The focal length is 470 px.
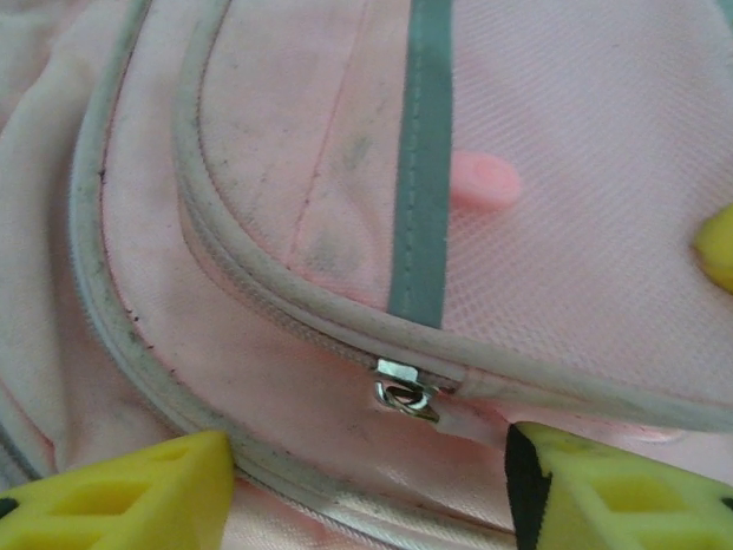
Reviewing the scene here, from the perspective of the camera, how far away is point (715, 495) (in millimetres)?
64

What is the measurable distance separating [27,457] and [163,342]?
4.0cm

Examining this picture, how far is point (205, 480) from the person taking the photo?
8.1 cm

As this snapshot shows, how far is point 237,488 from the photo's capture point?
3.83 inches

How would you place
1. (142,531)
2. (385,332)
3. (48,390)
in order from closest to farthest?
(142,531) < (385,332) < (48,390)

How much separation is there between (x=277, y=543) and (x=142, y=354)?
49mm

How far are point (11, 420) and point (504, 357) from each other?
106 mm

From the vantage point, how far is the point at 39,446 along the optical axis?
9.9 centimetres

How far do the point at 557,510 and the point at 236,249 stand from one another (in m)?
0.069

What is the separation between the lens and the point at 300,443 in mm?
95

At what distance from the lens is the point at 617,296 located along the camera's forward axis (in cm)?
10.0

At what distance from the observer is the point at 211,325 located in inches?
3.82

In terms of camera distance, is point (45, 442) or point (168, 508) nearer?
point (168, 508)

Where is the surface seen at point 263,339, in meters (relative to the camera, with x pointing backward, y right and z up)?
(-0.097, -0.021, -0.013)

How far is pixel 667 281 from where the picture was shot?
0.105 m

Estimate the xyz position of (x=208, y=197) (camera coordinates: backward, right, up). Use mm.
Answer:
(-92, -31, 15)

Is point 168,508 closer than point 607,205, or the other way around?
point 168,508
